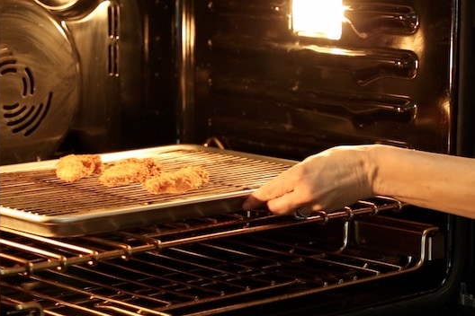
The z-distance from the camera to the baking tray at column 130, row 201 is 2.19 metres.
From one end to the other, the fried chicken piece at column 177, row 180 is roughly 0.08 metres.
